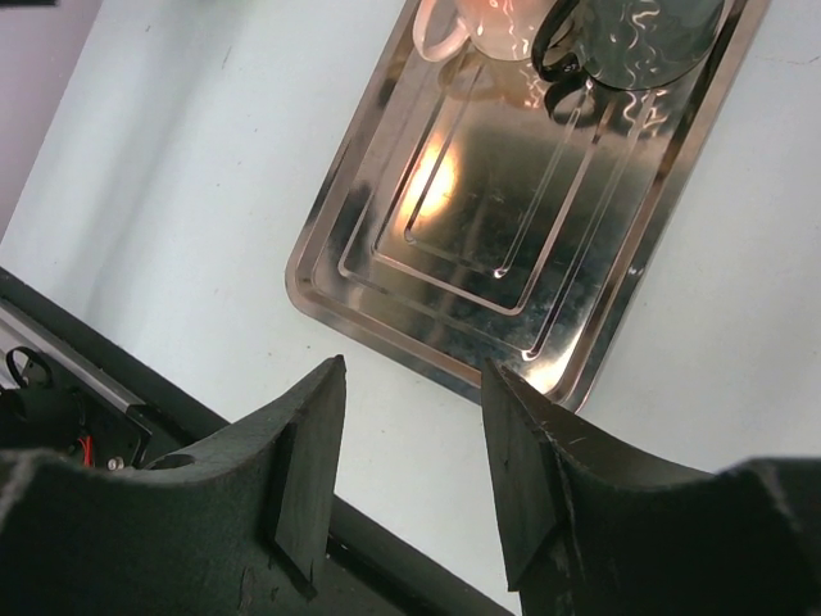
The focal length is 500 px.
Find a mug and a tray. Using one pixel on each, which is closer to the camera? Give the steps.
Mug: pixel (634, 44), depth ≈ 29.7 cm
Tray: pixel (482, 227), depth ≈ 36.7 cm
Comparison: 29.7 < 36.7
Closer to the camera: mug
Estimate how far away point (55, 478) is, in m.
0.035
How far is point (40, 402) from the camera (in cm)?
44.8
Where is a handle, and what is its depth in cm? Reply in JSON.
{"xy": [449, 48], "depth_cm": 39.0}
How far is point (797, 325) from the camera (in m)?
0.283
